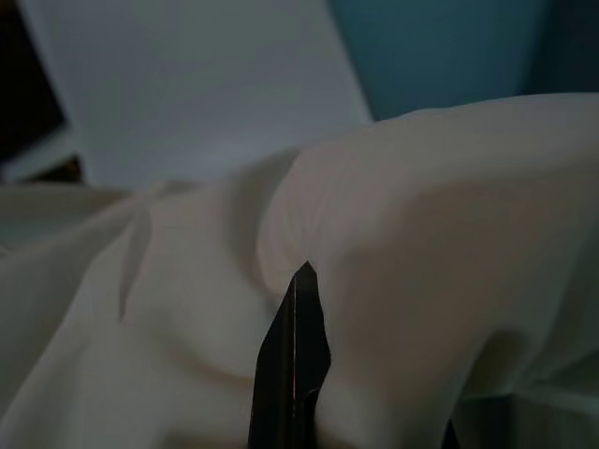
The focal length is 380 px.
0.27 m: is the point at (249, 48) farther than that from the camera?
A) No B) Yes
B) Yes
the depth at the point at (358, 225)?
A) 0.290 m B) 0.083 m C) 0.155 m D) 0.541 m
B) 0.083 m
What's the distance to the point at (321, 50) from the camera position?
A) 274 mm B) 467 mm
B) 467 mm
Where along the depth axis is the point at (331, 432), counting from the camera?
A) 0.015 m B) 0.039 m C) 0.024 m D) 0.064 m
D) 0.064 m
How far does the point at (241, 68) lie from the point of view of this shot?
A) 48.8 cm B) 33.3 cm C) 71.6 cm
A) 48.8 cm
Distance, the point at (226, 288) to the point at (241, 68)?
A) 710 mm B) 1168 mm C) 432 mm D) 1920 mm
C) 432 mm
